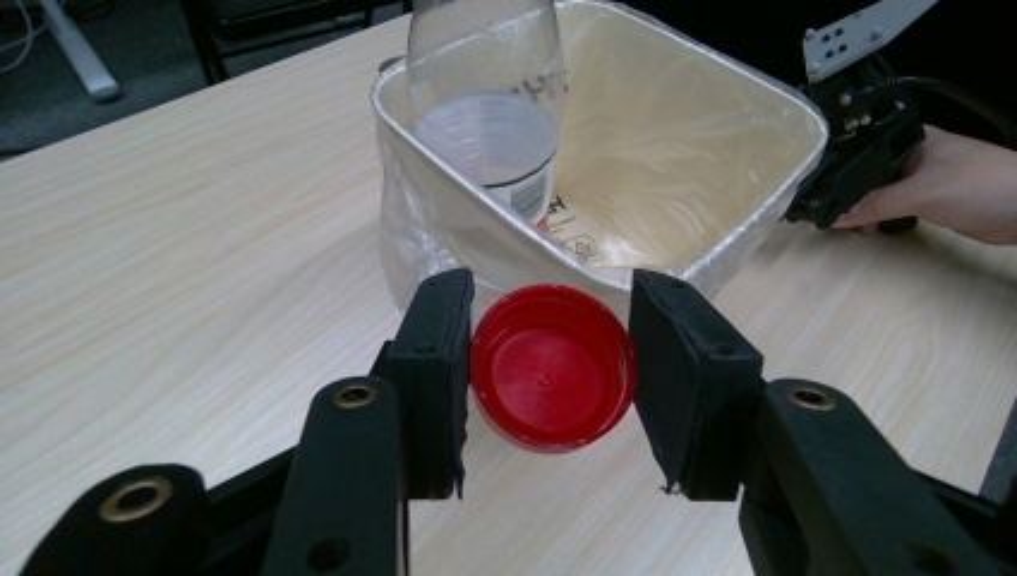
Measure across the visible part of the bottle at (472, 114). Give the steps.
Actual span ≈ 5.7 cm
Endpoints: (413, 114), (560, 114)
Span in pixels = 560 - 413 = 147 px
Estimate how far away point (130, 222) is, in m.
0.355
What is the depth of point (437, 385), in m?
0.075
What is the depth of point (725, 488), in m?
0.079
